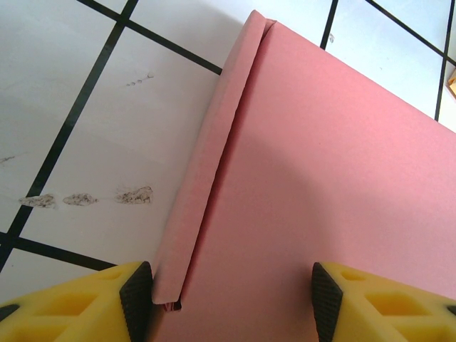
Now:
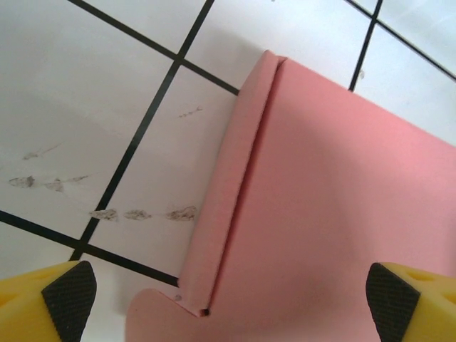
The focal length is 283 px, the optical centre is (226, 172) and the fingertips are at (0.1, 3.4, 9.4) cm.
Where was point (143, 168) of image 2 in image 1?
[85, 145]
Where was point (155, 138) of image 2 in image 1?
[98, 110]
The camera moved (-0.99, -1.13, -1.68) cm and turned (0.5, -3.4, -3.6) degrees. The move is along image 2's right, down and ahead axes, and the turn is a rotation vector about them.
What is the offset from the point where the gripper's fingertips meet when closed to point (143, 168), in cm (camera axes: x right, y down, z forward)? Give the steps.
Match in image 1: (85, 145)
Lens distortion: small
Corrected for the turn = (85, 145) rotated by (-0.5, 3.4, 3.6) degrees = (107, 140)
Disparity in x = 107 − 143 = -36 px
Pixels from centre = 107 − 226 = -119 px
Depth = (focal length × move right − pixels from centre × move ahead) ÷ disparity = (283 × (-0.99) − (-119) × (-1.68)) ÷ (-36) = (-280.17 − 199.92) ÷ (-36) = -480.09 ÷ (-36) = 13.3 cm
Right of the camera = (x − centre x) × depth ÷ focal length = (143 − 226) × 13.3 ÷ 283 = -3.9 cm
Down from the camera = (y − centre y) × depth ÷ focal length = (168 − 172) × 13.3 ÷ 283 = -0.2 cm
Offset = (right, down, depth) − fingertips = (-3.9, -0.2, 13.3) − (0.1, 3.4, 9.4) = (-4.0, -3.6, 3.9) cm
Between the fingers? no
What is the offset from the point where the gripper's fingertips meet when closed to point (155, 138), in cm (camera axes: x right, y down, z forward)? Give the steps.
Match in image 1: (98, 110)
Lens distortion: small
Corrected for the turn = (98, 110) rotated by (-0.5, 3.4, 3.6) degrees = (122, 107)
Disparity in x = 122 − 155 = -33 px
Pixels from centre = 122 − 226 = -104 px
Depth = (focal length × move right − pixels from centre × move ahead) ÷ disparity = (283 × (-0.99) − (-104) × (-1.68)) ÷ (-33) = (-280.17 − 174.72) ÷ (-33) = -454.89 ÷ (-33) = 13.8 cm
Right of the camera = (x − centre x) × depth ÷ focal length = (155 − 226) × 13.8 ÷ 283 = -3.5 cm
Down from the camera = (y − centre y) × depth ÷ focal length = (138 − 172) × 13.8 ÷ 283 = -1.7 cm
Offset = (right, down, depth) − fingertips = (-3.5, -1.7, 13.8) − (0.1, 3.4, 9.4) = (-3.6, -5.1, 4.4) cm
Between the fingers? no
